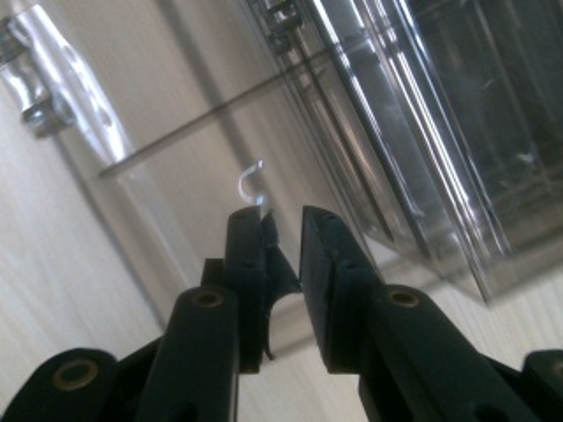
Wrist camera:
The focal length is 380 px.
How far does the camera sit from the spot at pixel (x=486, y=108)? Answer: 21.2 cm
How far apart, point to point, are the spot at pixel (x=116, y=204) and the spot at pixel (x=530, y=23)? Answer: 23.4 cm
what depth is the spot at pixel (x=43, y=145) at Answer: 18.9 cm
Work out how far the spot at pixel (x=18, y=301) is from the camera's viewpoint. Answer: 20.1 cm
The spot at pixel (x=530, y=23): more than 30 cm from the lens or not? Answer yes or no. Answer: No
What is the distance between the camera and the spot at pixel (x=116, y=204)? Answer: 19.9 cm
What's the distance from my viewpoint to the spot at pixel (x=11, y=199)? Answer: 19.1 cm
